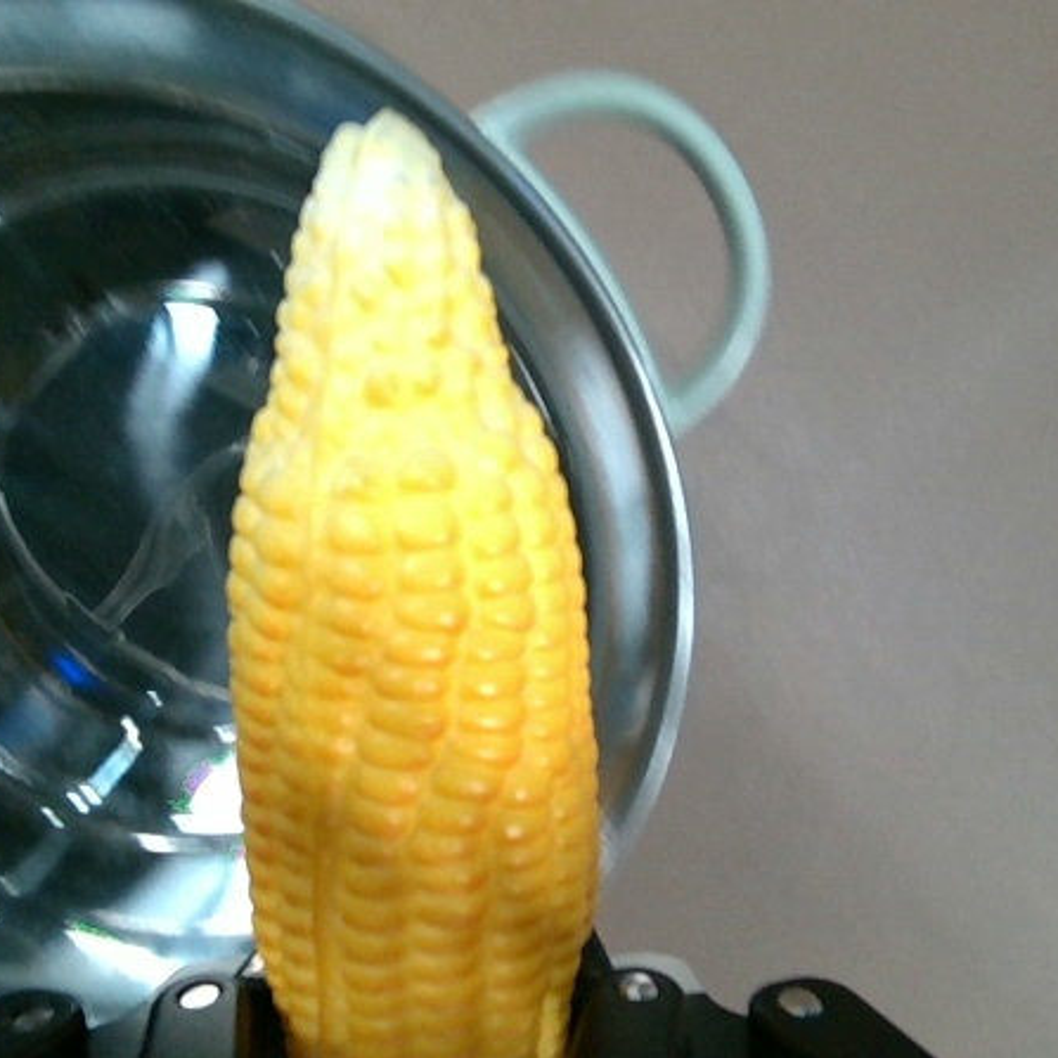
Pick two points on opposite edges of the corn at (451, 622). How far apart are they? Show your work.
Actual size ≈ 4.0 cm
Edges: (231, 639), (582, 612)
Apparent size = √((582 - 231)² + (639 - 612)²) = 352 px
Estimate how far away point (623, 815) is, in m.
0.203
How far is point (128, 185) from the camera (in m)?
0.213
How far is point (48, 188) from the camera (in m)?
0.211
